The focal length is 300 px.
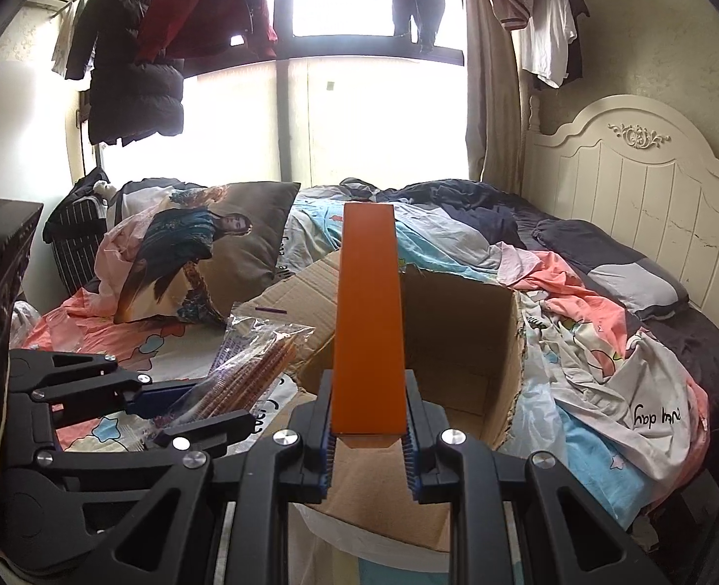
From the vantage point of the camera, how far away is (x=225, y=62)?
1034 mm

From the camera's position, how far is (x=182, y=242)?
52.7cm

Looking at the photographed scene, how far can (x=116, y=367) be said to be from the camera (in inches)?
4.72

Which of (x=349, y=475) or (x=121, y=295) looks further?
(x=121, y=295)

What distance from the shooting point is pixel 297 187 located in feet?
2.342

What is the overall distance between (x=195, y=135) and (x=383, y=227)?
150.4cm

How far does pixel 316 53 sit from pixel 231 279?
4.240 feet

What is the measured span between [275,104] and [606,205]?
160.0 cm

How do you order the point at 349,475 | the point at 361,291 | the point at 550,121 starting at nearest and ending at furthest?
the point at 361,291 < the point at 349,475 < the point at 550,121

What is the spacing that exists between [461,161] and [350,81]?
0.707m

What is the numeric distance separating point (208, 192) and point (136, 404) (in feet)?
2.101

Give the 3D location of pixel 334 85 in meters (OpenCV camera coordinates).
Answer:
(-0.133, -1.033, 1.249)

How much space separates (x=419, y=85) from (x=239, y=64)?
2.968 feet

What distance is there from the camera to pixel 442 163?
4.727ft

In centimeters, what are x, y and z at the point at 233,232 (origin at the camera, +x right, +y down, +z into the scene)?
(-25.0, -12.1, 55.9)

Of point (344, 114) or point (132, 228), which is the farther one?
point (344, 114)

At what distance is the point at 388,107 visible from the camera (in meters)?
1.311

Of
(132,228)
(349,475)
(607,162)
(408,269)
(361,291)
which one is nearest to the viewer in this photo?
(361,291)

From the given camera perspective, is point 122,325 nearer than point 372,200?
Yes

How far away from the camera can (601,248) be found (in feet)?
2.537

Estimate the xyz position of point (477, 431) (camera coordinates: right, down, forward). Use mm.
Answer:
(149, 175, 333)

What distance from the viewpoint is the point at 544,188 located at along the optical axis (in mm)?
1320

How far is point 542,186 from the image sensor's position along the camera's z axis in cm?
133.3
